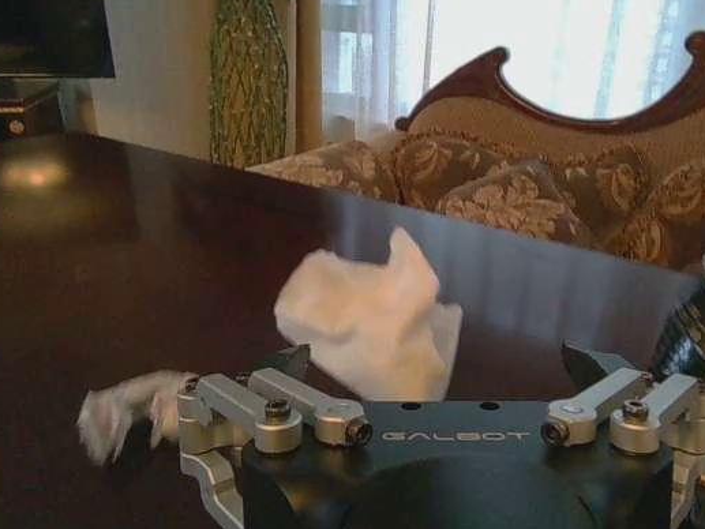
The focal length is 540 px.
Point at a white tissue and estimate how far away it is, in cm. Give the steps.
Pixel: (377, 330)
Opposite edges: (331, 376), (429, 265)
Apparent size = √((429 − 331)² + (376 − 265)²) = 148 px
True size ≈ 7.2 cm
Depth = focal length × true size ÷ apparent size = 540 × 7.2 ÷ 148 = 26.3 cm
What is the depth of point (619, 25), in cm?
194.1
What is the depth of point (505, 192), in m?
1.331
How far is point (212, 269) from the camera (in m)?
0.368
